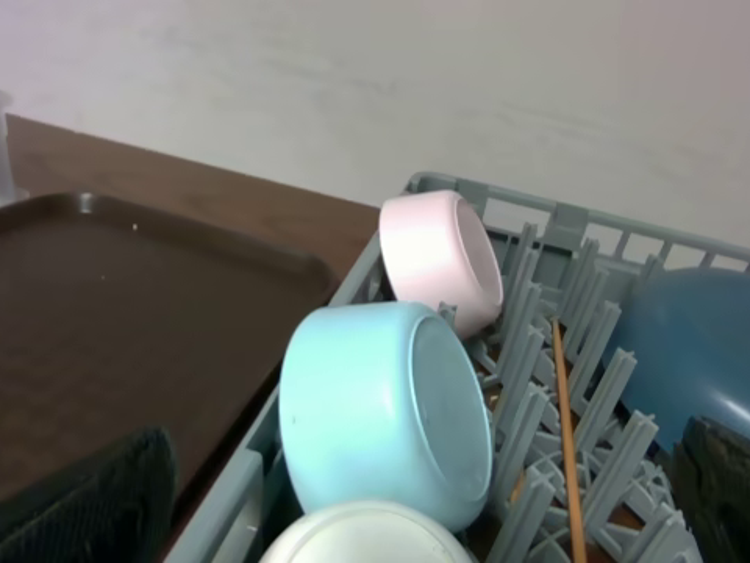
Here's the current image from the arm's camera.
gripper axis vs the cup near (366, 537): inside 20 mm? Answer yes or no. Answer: no
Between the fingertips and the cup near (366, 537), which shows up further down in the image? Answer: In the image, the cup near (366, 537) appears further down.
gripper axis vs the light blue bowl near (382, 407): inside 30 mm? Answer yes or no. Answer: no
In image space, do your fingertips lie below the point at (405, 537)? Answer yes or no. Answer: No.
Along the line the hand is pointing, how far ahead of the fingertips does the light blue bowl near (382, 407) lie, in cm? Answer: I'd say 7.5 cm.
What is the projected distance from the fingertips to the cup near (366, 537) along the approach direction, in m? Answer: Around 0.023 m forward.
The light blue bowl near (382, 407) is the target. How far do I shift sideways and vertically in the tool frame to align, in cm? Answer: It's 1.2 cm left and 4.7 cm down.
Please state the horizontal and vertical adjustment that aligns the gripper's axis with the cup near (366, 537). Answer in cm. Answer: It's 1.3 cm left and 4.8 cm down.
